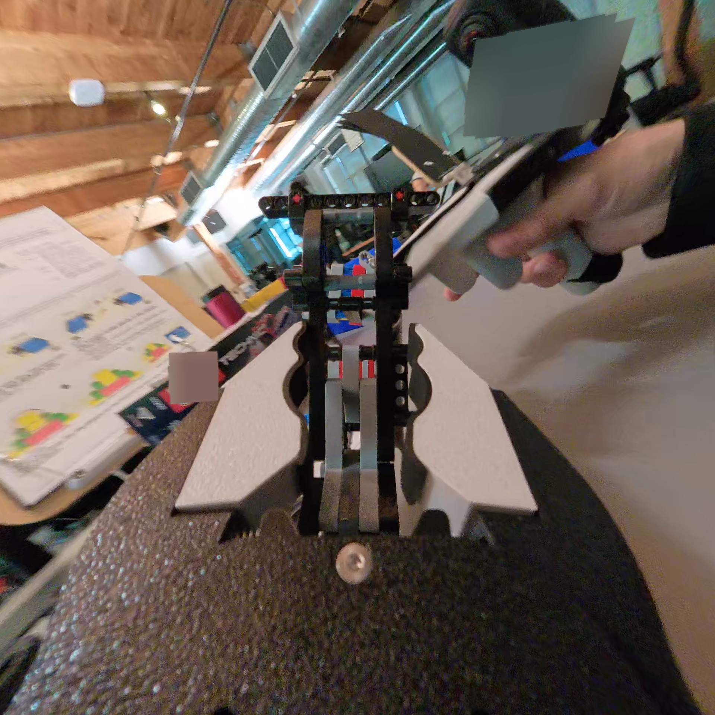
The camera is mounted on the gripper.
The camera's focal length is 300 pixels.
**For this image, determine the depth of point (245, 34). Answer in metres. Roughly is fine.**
Approximately 3.70 metres.

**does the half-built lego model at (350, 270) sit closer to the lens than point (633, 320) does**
Yes

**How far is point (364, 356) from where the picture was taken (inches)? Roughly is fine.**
Somewhere near 6 inches.

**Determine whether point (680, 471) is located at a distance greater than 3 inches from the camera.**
Yes

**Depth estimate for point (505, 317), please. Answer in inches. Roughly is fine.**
The depth is 13 inches.

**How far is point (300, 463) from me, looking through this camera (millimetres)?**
About 71 millimetres.

